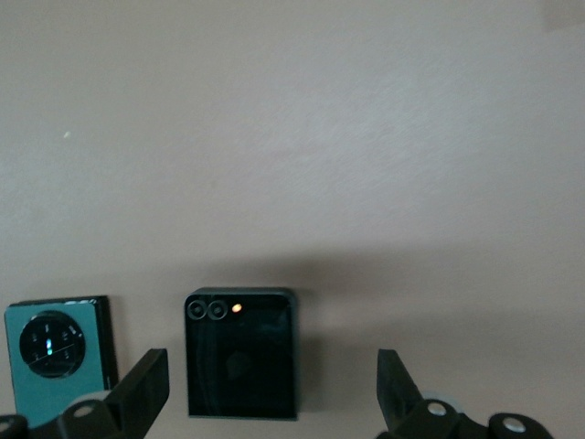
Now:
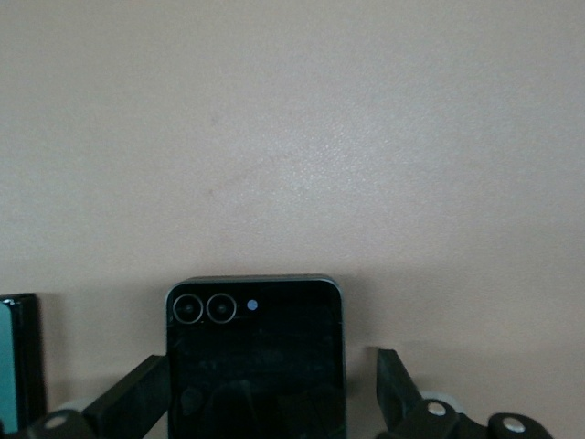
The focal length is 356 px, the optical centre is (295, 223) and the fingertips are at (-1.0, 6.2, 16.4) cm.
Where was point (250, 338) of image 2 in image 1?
[237, 328]
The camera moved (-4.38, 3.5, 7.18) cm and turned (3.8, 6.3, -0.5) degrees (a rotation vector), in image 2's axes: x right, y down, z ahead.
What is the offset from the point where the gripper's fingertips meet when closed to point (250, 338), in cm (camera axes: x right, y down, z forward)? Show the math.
In image 1: (237, 328)
Lens distortion: small
Without the rotation = (237, 328) rotated by (-3.8, -6.3, 0.5) degrees = (193, 357)
Shift in x = 193 − 250 = -57 px
Pixels from centre = 193 − 295 = -102 px
Depth = (focal length × move right − pixels from centre × move ahead) / shift = (356 × (-4.38) − (-102) × 7.18) / (-57) = (-1559.28 − (-732.36)) / (-57) = -826.92 / (-57) = 14.5 cm
Right of the camera = (x − centre x) × depth / focal length = (250 − 295) × 14.5 / 356 = -1.8 cm
Down from the camera = (y − centre y) × depth / focal length = (338 − 223) × 14.5 / 356 = 4.7 cm
From the fingertips = (right, down, depth) − fingertips = (-1.8, 4.7, 14.5) − (-1.0, 6.2, 16.4) = (-0.8, -1.5, -1.9) cm
Between the fingers? maybe
